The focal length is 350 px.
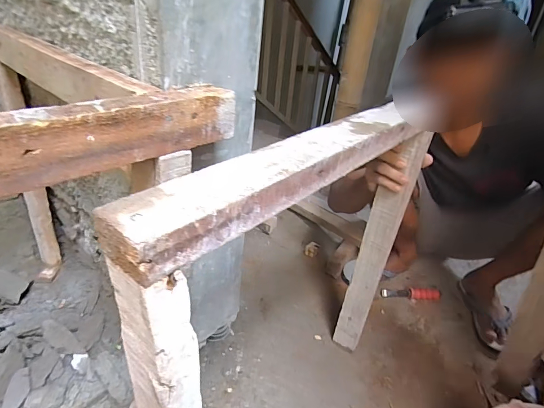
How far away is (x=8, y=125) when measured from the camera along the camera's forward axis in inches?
10.28

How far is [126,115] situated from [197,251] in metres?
0.17

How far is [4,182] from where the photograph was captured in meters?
0.27

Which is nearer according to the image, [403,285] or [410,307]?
[410,307]

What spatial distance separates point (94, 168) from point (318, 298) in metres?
0.80

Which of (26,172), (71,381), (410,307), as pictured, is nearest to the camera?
(26,172)

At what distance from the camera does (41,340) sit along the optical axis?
746 millimetres

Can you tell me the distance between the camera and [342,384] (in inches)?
30.81

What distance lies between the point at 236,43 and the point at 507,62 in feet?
2.15

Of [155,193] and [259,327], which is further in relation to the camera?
[259,327]

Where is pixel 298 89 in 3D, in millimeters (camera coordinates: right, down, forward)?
(198, -859, 2657)

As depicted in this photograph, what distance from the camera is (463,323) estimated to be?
0.97 m

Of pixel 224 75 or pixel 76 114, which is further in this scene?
pixel 224 75

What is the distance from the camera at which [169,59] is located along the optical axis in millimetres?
385

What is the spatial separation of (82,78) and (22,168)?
22.1 centimetres

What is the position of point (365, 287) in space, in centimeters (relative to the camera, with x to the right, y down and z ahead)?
(19.8, 17.9, 75.7)

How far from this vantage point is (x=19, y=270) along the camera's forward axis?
911 mm

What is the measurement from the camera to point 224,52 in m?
0.43

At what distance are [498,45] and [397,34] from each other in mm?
500

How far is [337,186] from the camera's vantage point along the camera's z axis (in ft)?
2.90

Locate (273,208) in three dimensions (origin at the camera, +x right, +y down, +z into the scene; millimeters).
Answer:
(1, 4, 293)

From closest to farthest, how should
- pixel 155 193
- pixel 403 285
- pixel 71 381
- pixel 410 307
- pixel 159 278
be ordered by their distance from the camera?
pixel 159 278, pixel 155 193, pixel 71 381, pixel 410 307, pixel 403 285

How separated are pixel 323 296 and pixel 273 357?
0.26 metres
